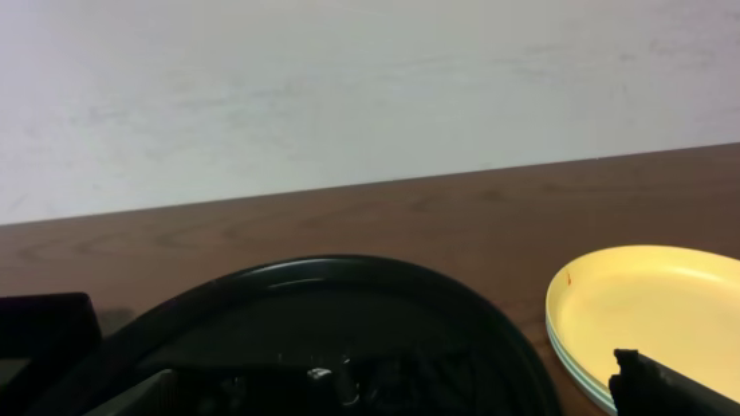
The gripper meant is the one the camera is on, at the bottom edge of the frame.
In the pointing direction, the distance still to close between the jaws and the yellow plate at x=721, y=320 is 0.198 m.
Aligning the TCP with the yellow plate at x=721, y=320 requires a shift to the right.
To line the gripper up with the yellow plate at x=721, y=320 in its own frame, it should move 0.247 m right and 0.117 m down.
